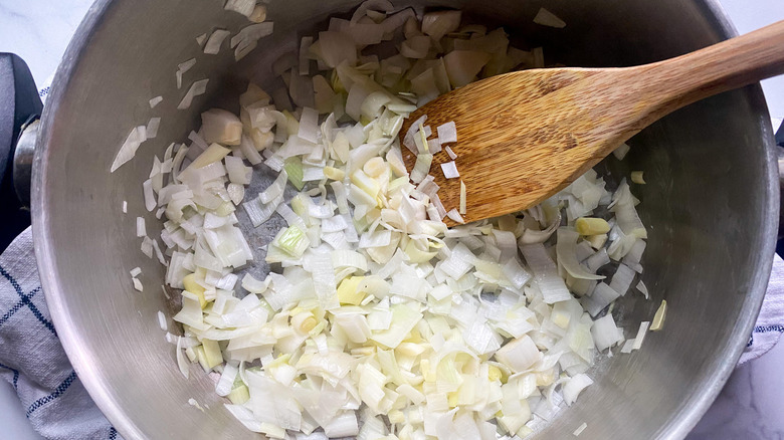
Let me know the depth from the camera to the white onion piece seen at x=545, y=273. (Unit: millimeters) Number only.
233
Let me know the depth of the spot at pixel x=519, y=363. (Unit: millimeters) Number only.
224
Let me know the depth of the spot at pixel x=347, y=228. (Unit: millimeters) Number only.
238
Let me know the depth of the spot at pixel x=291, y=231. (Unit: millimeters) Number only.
233
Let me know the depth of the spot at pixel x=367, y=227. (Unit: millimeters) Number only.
236
